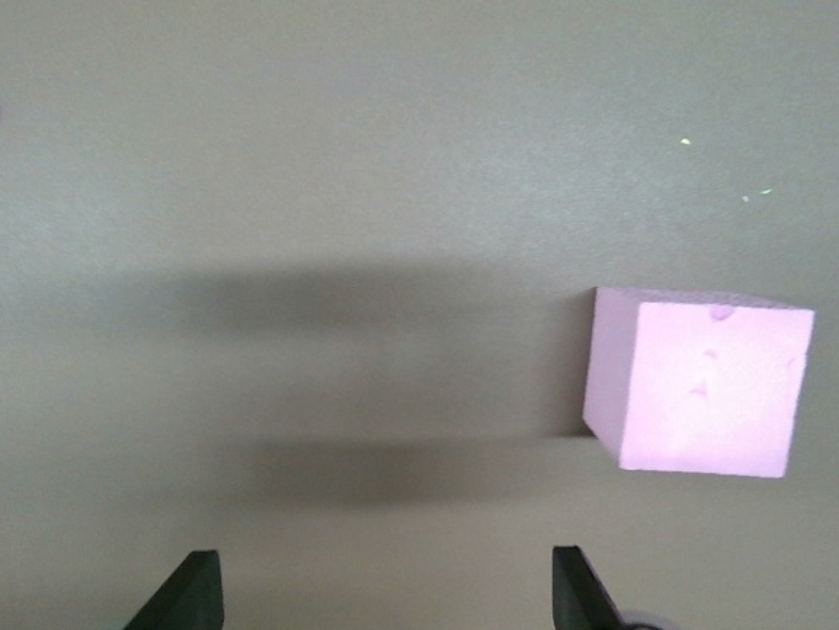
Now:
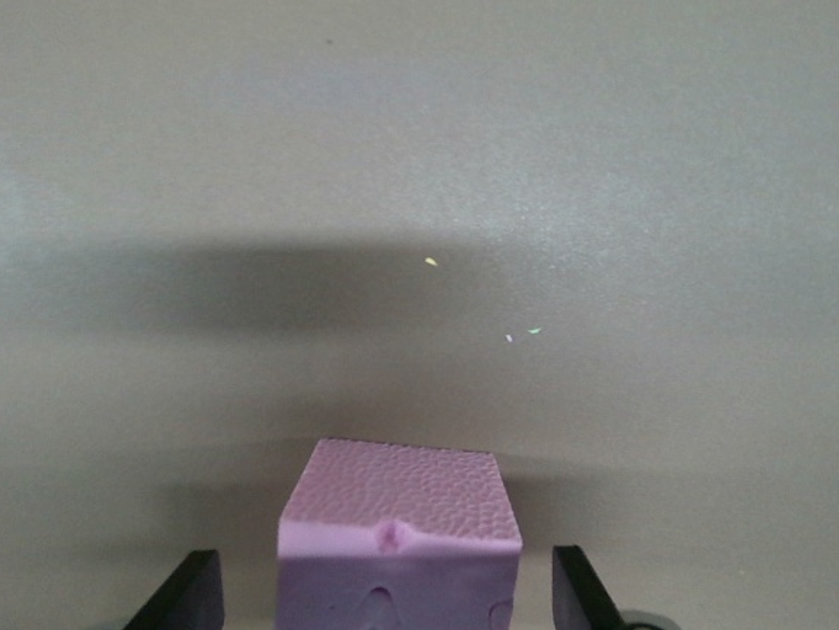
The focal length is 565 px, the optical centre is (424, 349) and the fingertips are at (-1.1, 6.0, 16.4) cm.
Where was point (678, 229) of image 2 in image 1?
out of view
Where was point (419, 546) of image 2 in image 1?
[740, 317]
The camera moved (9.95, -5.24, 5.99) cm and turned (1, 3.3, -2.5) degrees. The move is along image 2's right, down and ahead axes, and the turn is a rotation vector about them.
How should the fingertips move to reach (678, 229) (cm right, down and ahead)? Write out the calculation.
In image 1: out of view, so can't triangulate
Depth ≈ 18.4 cm
Right of the camera = (x − centre x) × depth / focal length = (678 − 424) × 18.4 / 565 = 8.3 cm
Down from the camera = (y − centre y) × depth / focal length = (229 − 349) × 18.4 / 565 = -3.9 cm
Offset = (right, down, depth) − fingertips = (8.3, -3.9, 18.4) − (-1.1, 6.0, 16.4) = (9.4, -9.9, 2.0) cm
Would closing now pinch that exact spot? no
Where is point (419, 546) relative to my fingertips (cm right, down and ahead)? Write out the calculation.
In image 1: (740, 317)
Lens distortion: small
Corrected for the turn = (740, 317) rotated by (-1, -3.3, 2.5) degrees = (699, 340)
Parallax in x = 699 − 419 = 280 px
Pixels from centre = 699 − 424 = 275 px
Depth = (focal length × move right − pixels from centre × move ahead) / parallax = (565 × 9.95 − 275 × 5.99) / 280 = (5621.75 − 1647.25) / 280 = 3974.5 / 280 = 14.2 cm
Right of the camera = (x − centre x) × depth / focal length = (419 − 424) × 14.2 / 565 = -0.1 cm
Down from the camera = (y − centre y) × depth / focal length = (546 − 349) × 14.2 / 565 = 5.0 cm
Offset = (right, down, depth) − fingertips = (-0.1, 5.0, 14.2) − (-1.1, 6.0, 16.4) = (1.0, -1.0, -2.2) cm
Would closing now pinch that exact spot? maybe
